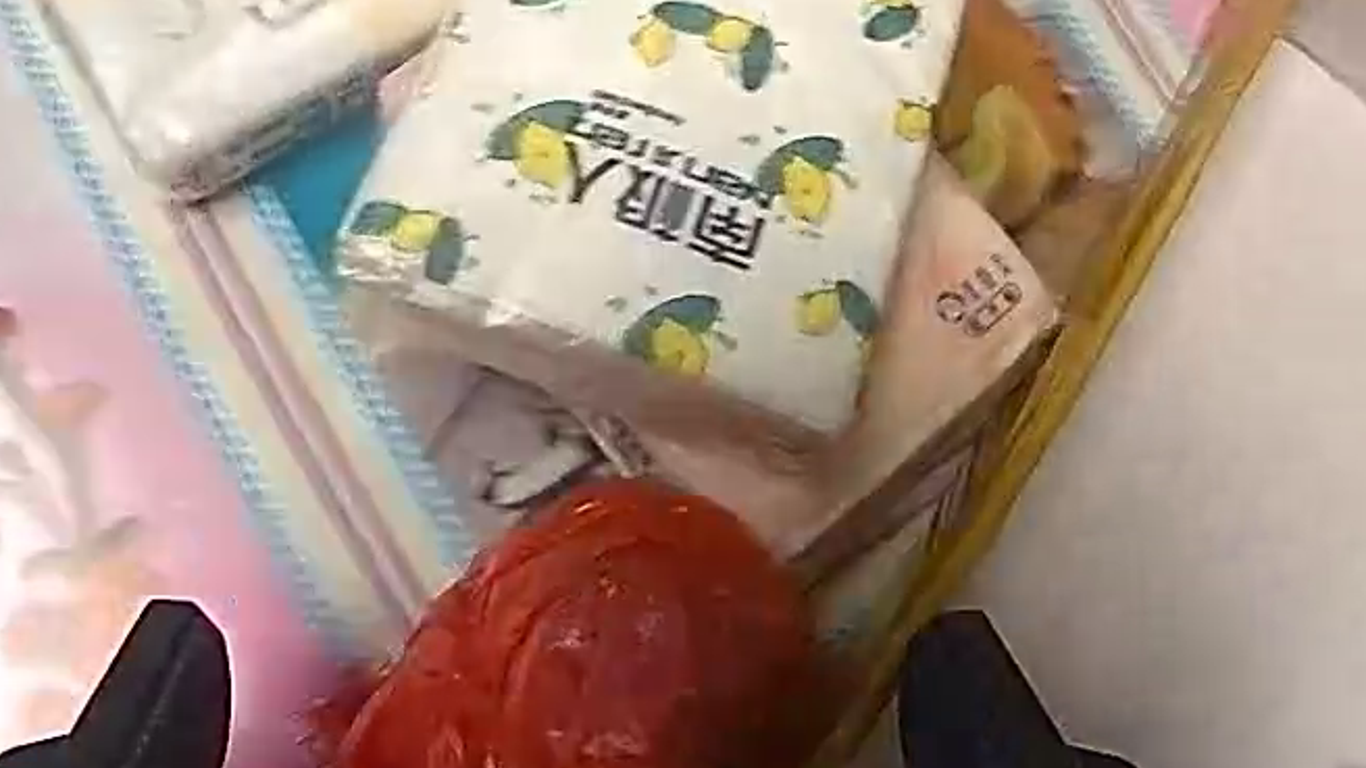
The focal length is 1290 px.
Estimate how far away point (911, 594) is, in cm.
15.3
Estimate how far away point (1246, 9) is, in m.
0.180
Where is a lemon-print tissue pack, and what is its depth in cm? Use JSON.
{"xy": [646, 171], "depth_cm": 12.5}
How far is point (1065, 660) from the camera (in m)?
0.162
